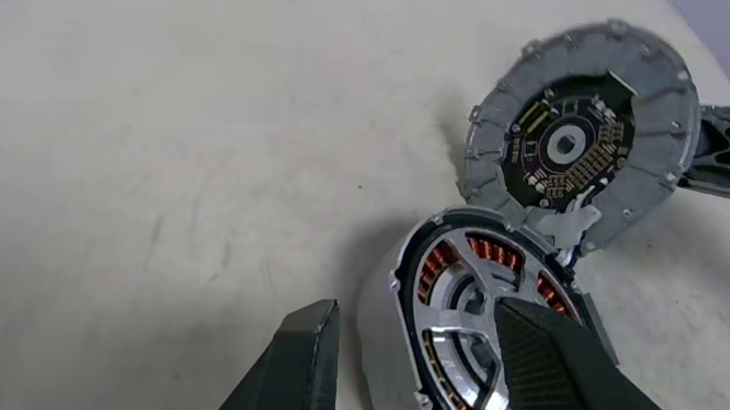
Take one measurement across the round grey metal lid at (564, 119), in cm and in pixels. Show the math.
True size ≈ 8.1 cm
Edge pixels: (508, 73), (662, 201)
Size in the image = √((662 - 508)² + (201 - 73)²) = 200 px
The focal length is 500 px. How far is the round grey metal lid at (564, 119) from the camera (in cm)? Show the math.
Depth = focal length × true size / size in the image = 500 × 8.1 / 200 = 20.2 cm
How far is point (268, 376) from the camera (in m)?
0.07
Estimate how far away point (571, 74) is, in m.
0.19
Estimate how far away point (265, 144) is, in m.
0.18
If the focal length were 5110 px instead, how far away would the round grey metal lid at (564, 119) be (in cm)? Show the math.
Depth = focal length × true size / size in the image = 5110 × 8.1 / 200 = 207.0 cm
